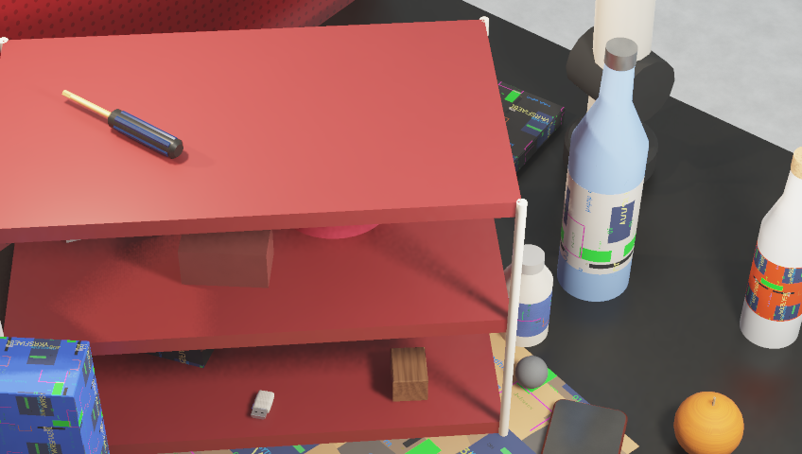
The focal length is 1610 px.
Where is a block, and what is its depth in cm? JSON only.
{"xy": [409, 374], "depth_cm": 154.1}
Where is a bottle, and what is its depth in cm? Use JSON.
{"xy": [531, 297], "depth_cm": 158.1}
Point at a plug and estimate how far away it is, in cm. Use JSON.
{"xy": [262, 404], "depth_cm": 154.1}
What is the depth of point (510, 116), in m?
1.864
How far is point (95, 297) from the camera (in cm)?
145.6
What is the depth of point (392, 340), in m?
1.613
